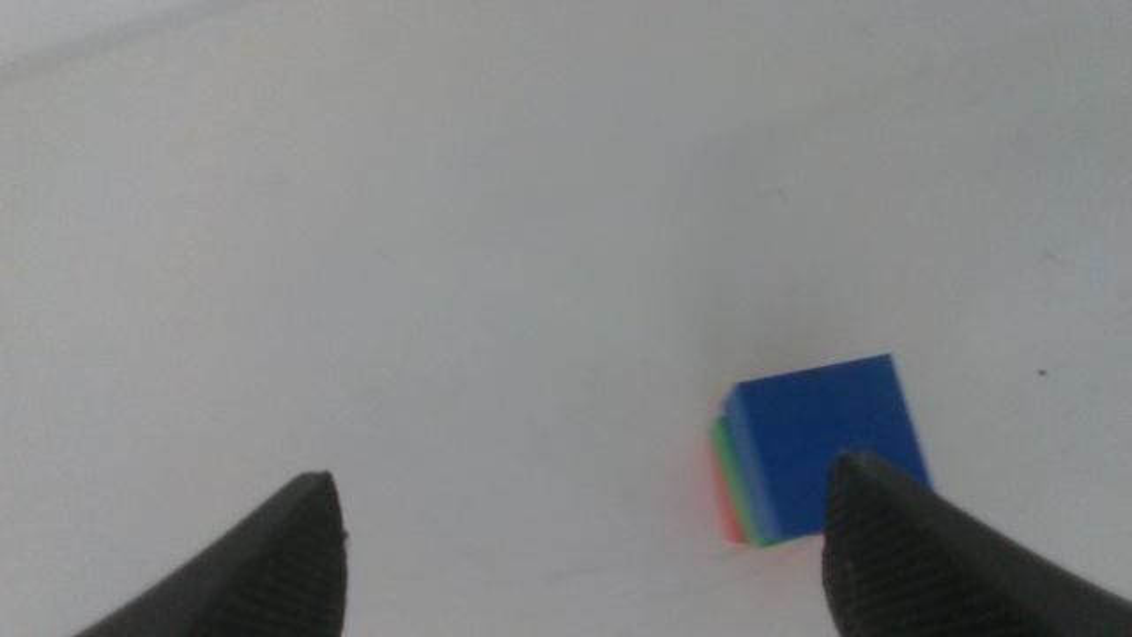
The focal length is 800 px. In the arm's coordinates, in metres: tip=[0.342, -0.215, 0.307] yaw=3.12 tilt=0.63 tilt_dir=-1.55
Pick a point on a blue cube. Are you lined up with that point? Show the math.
Blue cube: at (828, 430)
Where the gripper would land if it went straight down: (603, 531)
Gap right in the image ~ 0.071 m
Gap up in the image ~ 0.029 m
Image right, in the arm's axes = (cos(yaw), sin(yaw)) = (cos(3.12), sin(3.12)) = (-1.000, 0.022)
Image up, in the arm's axes = (-sin(yaw), cos(yaw)) = (-0.022, -1.000)
Move = gap right * image right + gap up * image up = 0.071 * (-1.000, 0.022) + 0.029 * (-0.022, -1.000) = (-0.072, -0.027) m
Goal = tip + move = (0.342, -0.215) + (-0.072, -0.027) = (0.270, -0.242) m
Distance to move = sqrt((-0.072)**2 + (-0.027)**2) = 0.077 m
Lined up (within 0.02 m)? 0.077 >= 0.02, so no
